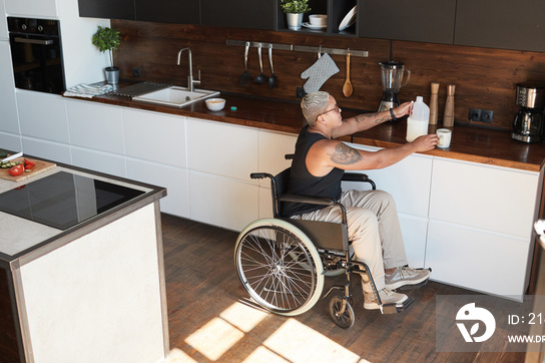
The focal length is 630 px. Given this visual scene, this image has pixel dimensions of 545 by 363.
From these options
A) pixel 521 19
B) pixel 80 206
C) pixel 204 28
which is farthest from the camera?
pixel 204 28

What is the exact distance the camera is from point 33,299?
2.32 m

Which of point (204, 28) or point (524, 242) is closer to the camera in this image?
point (524, 242)

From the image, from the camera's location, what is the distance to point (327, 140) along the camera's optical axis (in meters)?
3.14

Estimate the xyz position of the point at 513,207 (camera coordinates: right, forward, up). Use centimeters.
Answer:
(125, 327, -13)

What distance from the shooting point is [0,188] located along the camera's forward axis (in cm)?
283

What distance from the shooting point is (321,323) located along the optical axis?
332cm

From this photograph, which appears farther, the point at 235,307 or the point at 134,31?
the point at 134,31

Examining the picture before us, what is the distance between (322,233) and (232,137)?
118 cm

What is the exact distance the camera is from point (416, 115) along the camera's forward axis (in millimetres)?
3495

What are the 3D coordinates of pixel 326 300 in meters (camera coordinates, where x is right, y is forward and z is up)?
(0.30, 3.53, -0.66)

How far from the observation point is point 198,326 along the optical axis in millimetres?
3300

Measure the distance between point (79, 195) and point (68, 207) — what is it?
12cm

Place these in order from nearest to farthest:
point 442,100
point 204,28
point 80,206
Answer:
point 80,206
point 442,100
point 204,28

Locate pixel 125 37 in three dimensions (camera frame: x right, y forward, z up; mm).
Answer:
(-1151, 4973, 1128)

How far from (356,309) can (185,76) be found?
230 cm

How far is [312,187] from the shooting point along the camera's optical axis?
324 cm

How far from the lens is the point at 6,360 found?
9.01 ft

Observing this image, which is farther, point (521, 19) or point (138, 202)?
point (521, 19)

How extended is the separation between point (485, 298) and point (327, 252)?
3.26ft

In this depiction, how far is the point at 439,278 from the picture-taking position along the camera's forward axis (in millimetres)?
3614

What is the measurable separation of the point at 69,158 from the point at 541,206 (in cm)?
335

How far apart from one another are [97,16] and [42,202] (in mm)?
2397
